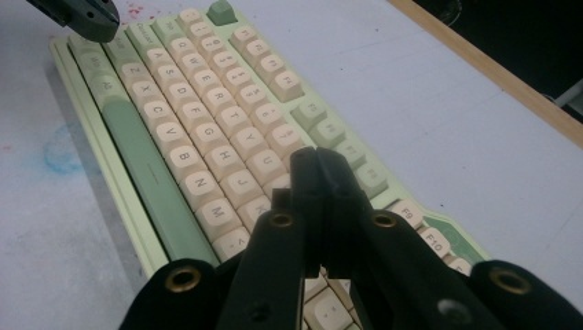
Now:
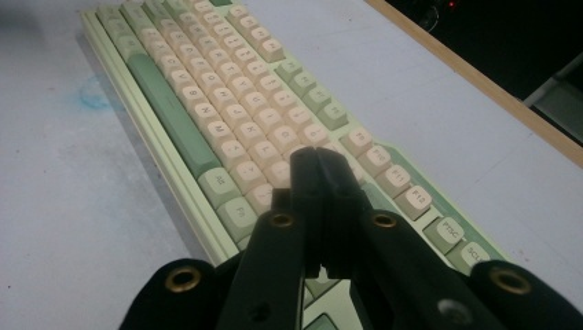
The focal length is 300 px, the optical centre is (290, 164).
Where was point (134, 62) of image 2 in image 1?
[109, 113]
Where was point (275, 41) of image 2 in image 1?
[291, 74]
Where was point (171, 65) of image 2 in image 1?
[157, 115]
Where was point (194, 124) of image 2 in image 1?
[186, 204]
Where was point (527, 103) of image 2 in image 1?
[560, 103]
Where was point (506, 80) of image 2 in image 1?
[536, 76]
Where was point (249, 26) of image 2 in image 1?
[258, 54]
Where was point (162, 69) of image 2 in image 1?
[147, 121]
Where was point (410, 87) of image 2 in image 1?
[453, 115]
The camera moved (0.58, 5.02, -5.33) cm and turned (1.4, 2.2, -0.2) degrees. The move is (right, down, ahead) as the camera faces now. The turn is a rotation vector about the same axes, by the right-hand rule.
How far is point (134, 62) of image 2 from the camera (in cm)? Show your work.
Match in image 1: (109, 113)
Lens distortion: small
With the camera's turn undone = (109, 113) rotated by (-1.4, -2.2, 0.2) degrees = (94, 119)
Parallax in y = 119 − 62 = 57 px
Pixels from centre = 119 − 164 = -45 px
Depth = (focal length × move down − pixels from centre × move ahead) / parallax = (300 × 5.02 − (-45) × (-5.33)) / 57 = (1506 − 239.85) / 57 = 1266.15 / 57 = 22.2 cm
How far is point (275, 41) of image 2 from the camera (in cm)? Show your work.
Match in image 1: (291, 74)
Lens distortion: small
With the camera's turn undone = (291, 74) rotated by (-1.4, -2.2, 0.2) degrees = (280, 82)
Parallax in y = 82 − 41 = 41 px
Pixels from centre = 82 − 164 = -82 px
Depth = (focal length × move down − pixels from centre × move ahead) / parallax = (300 × 5.02 − (-82) × (-5.33)) / 41 = (1506 − 437.06) / 41 = 1068.94 / 41 = 26.1 cm
